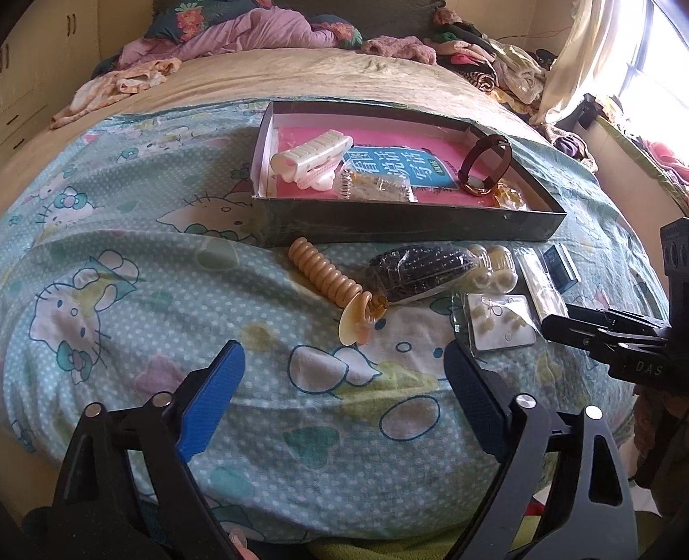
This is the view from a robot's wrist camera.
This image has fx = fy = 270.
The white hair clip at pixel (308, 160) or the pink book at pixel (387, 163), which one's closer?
The white hair clip
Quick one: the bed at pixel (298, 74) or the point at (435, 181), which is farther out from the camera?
The bed at pixel (298, 74)
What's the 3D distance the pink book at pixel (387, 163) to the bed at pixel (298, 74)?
About 0.522 m
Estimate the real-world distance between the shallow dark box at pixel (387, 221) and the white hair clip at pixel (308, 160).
About 0.076 m
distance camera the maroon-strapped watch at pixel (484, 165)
About 0.325 m
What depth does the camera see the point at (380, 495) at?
About 0.112 m
